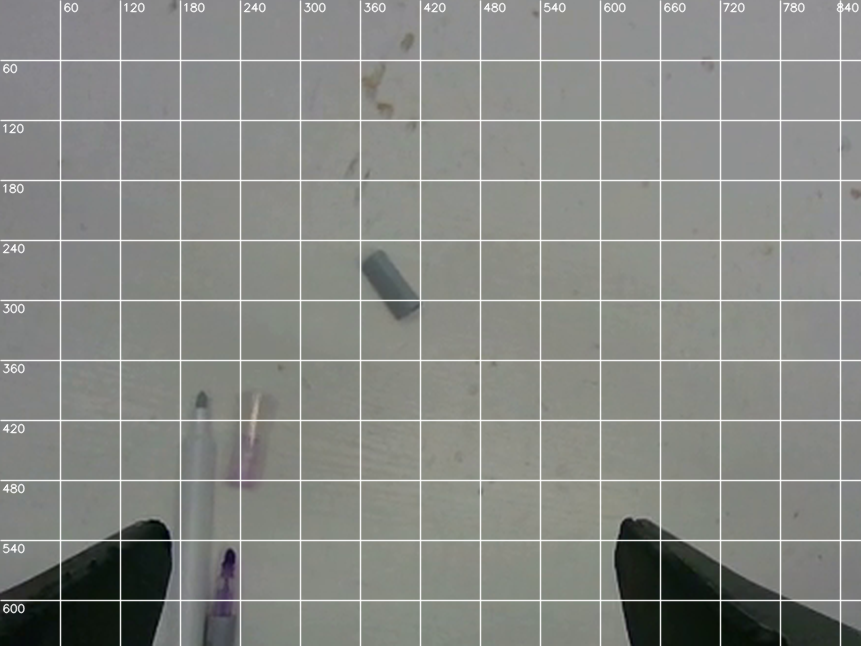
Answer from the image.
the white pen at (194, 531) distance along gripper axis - 8.5 centimeters
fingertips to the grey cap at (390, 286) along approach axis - 18.1 centimeters
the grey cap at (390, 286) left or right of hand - left
